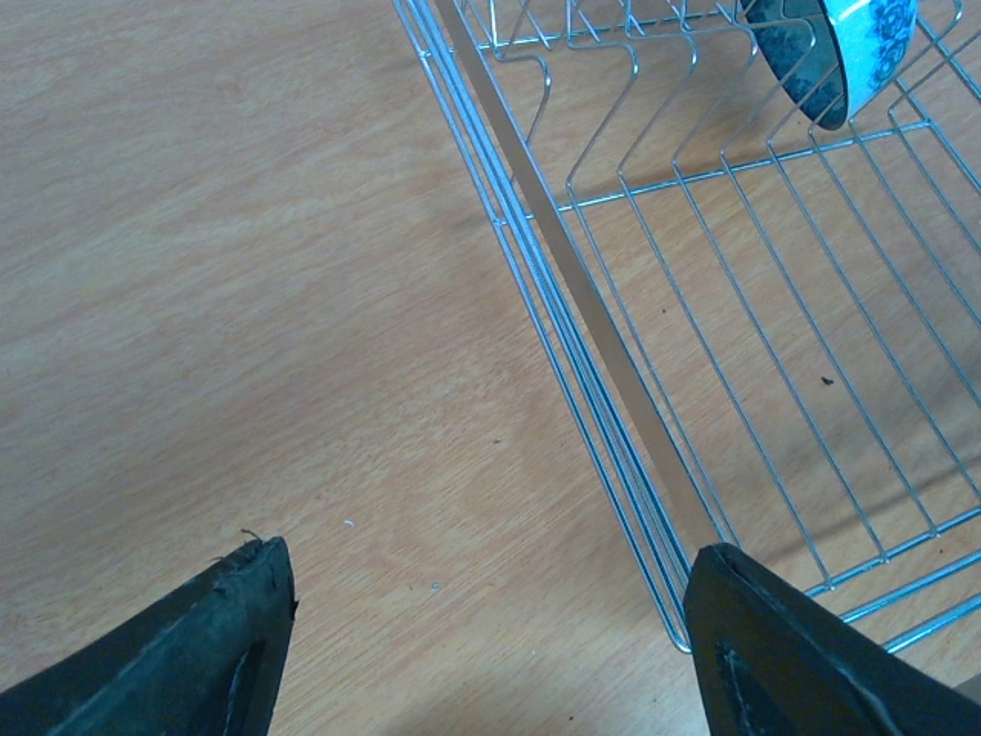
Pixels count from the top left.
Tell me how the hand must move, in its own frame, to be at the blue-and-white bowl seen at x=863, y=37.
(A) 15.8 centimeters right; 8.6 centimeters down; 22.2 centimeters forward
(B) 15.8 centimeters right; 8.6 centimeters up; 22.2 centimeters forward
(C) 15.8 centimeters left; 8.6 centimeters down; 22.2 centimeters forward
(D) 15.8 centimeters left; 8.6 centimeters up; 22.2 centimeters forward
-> (B) 15.8 centimeters right; 8.6 centimeters up; 22.2 centimeters forward
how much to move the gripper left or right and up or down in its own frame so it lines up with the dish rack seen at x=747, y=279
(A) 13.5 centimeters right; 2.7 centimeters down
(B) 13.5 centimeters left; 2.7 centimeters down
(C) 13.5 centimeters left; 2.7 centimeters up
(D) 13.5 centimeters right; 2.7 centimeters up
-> (A) 13.5 centimeters right; 2.7 centimeters down
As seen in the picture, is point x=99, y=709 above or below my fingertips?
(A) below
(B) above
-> (A) below
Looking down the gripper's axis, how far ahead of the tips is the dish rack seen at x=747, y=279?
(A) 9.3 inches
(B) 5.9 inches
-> (A) 9.3 inches
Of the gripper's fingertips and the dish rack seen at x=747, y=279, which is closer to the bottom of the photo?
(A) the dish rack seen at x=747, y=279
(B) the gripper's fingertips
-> (B) the gripper's fingertips
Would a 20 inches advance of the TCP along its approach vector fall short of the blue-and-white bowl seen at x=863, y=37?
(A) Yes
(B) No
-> (B) No
